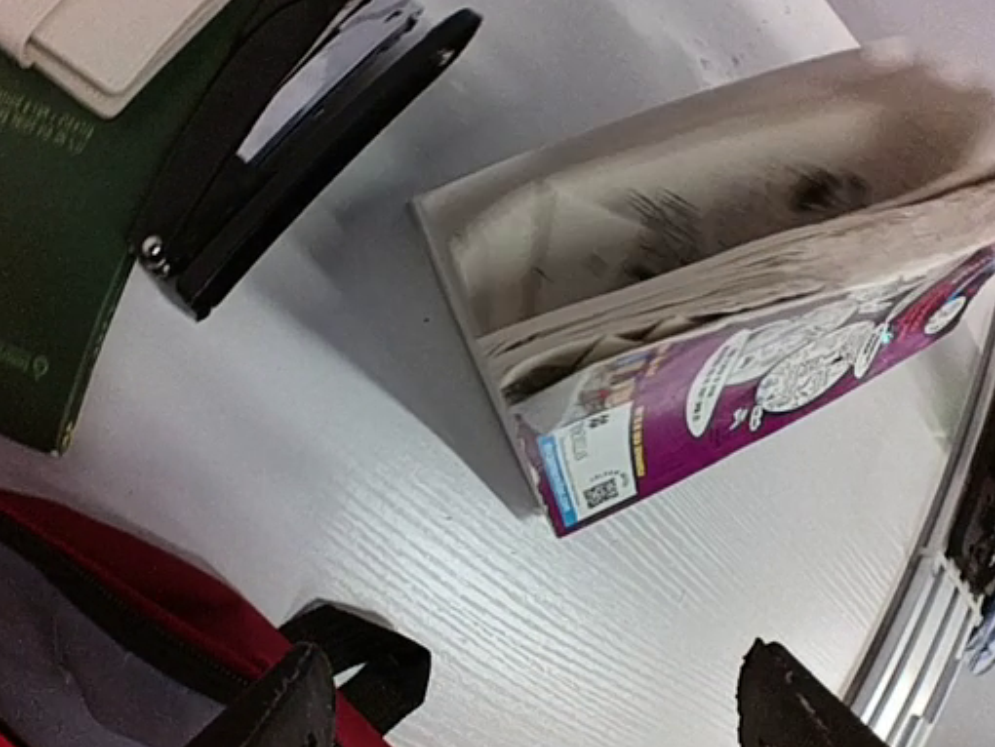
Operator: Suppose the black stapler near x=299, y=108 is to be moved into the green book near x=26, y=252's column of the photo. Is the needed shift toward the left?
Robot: yes
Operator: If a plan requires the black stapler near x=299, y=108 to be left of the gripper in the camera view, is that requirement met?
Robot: yes
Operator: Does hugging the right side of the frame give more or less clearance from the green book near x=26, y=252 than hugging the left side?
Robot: more
